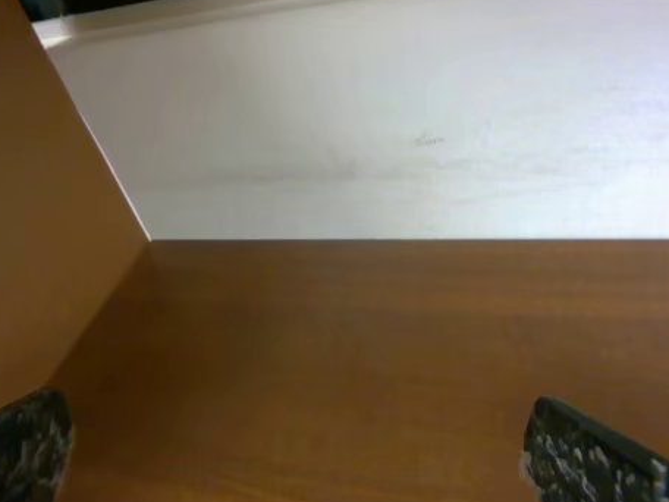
- How far off is pixel column 656, row 62 from whoever took this picture?
- 538 mm.
- I want to know how far pixel column 128, row 33 is from the camera.
- 621 mm.
- Under 1000 mm from the camera, pixel column 15, row 151? True or false?
- True.
- Compute the depth difference, pixel column 489, row 129 minus pixel column 668, row 414.
- 127 mm.
- how far is it pixel column 15, row 151 to pixel column 537, row 319
- 711 mm.
- Estimate depth: pixel column 537, row 319.
- 612 mm.
